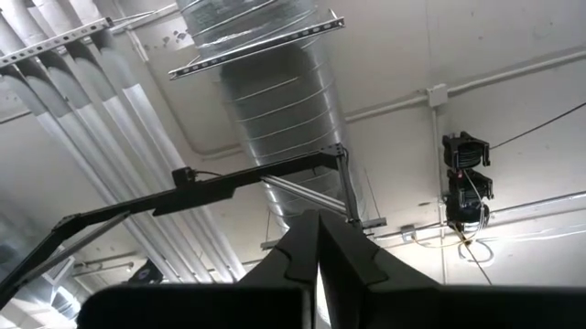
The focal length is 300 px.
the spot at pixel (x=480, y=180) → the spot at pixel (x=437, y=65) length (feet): 3
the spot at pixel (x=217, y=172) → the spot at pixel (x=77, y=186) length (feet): 4
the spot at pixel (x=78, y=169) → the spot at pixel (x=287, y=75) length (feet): 4
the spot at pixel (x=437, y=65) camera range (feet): 6
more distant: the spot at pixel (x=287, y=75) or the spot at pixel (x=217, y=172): spot at pixel (x=217, y=172)
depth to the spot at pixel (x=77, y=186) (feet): 7
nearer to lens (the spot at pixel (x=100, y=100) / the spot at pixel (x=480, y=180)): spot at pixel (x=100, y=100)
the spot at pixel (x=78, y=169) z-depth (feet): 5
